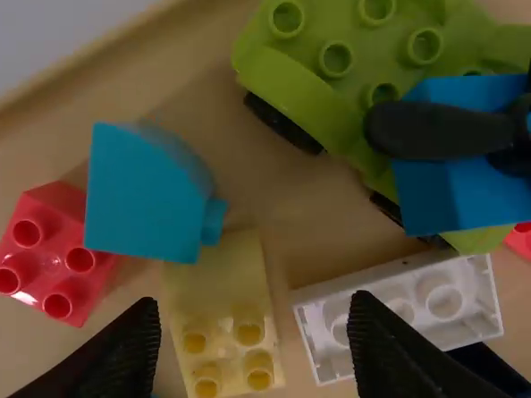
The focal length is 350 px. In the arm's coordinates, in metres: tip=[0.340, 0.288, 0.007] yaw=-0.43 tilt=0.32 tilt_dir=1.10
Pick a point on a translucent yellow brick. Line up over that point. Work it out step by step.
Translucent yellow brick: pixel (222, 317)
Where the gripper would land: (253, 292)
Error right in the picture ≈ -0.010 m
Error up in the picture ≈ -0.008 m
Picture right, in the arm's axes = (cos(yaw), sin(yaw)) = (cos(-0.43), sin(-0.43)) = (0.909, -0.417)
Picture up, in the arm's axes = (-sin(yaw), cos(yaw)) = (0.417, 0.909)
Move = error right · picture right + error up · picture up = -0.010 · (0.909, -0.417) + (-0.008) · (0.417, 0.909) = (-0.012, -0.003) m
Goal = tip + move = (0.340, 0.288) + (-0.012, -0.003) = (0.328, 0.285) m
Distance to move = √((-0.012)² + (-0.003)²) = 0.012 m
Lined up already (within 0.02 m)? 0.012 < 0.02, so yes
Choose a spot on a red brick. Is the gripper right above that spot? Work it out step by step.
Red brick: pixel (48, 255)
Where the gripper would land: (253, 292)
Error right in the picture ≈ -0.061 m
Error up in the picture ≈ 0.013 m
Picture right, in the arm's axes = (cos(yaw), sin(yaw)) = (cos(-0.43), sin(-0.43)) = (0.909, -0.417)
Picture up, in the arm's axes = (-sin(yaw), cos(yaw)) = (0.417, 0.909)
Move = error right · picture right + error up · picture up = -0.061 · (0.909, -0.417) + 0.013 · (0.417, 0.909) = (-0.050, 0.037) m
Goal = tip + move = (0.340, 0.288) + (-0.050, 0.037) = (0.290, 0.325) m
Distance to move = √((-0.050)² + 0.037²) = 0.062 m
Lined up (within 0.02 m)? 0.062 ≥ 0.02, so no
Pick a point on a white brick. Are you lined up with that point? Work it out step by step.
White brick: pixel (406, 304)
Where the gripper would land: (253, 292)
Error right in the picture ≈ 0.051 m
Error up in the picture ≈ -0.008 m
Picture right, in the arm's axes = (cos(yaw), sin(yaw)) = (cos(-0.43), sin(-0.43)) = (0.909, -0.417)
Picture up, in the arm's axes = (-sin(yaw), cos(yaw)) = (0.417, 0.909)
Move = error right · picture right + error up · picture up = 0.051 · (0.909, -0.417) + (-0.008) · (0.417, 0.909) = (0.043, -0.029) m
Goal = tip + move = (0.340, 0.288) + (0.043, -0.029) = (0.383, 0.259) m
Distance to move = √(0.043² + (-0.029)²) = 0.052 m
Lined up (within 0.02 m)? 0.052 ≥ 0.02, so no
